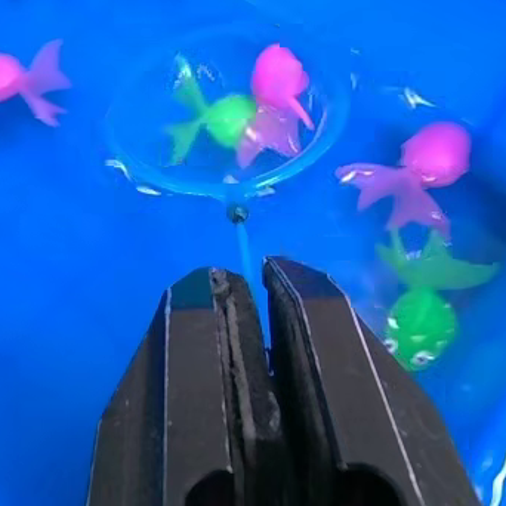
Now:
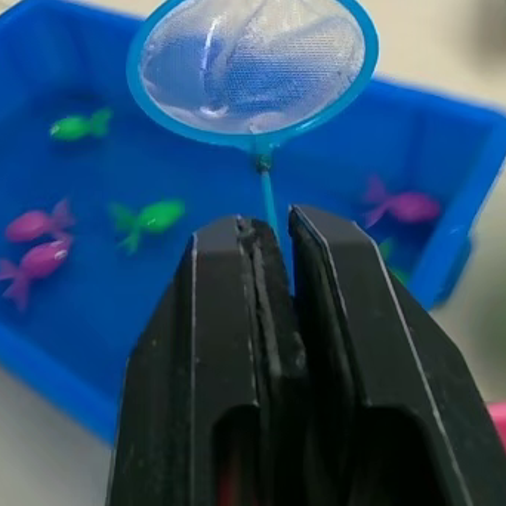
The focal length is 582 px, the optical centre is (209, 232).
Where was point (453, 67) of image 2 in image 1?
out of view
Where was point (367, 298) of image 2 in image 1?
on the gripper
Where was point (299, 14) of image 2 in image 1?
out of view
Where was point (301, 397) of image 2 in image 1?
on the gripper
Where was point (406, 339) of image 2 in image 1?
on the gripper
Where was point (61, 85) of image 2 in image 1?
out of view
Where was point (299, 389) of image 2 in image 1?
on the gripper
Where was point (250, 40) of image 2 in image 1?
out of view
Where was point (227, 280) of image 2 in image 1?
on the gripper
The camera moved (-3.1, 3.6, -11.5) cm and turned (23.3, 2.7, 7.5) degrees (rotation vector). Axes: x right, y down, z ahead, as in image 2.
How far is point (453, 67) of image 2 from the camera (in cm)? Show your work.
Match in image 1: out of view, so can't triangulate
Depth ≈ 38.9 cm
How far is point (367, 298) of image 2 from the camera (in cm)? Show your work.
Match in image 1: it moves with the camera, so can't triangulate
Depth ≈ 6.6 cm
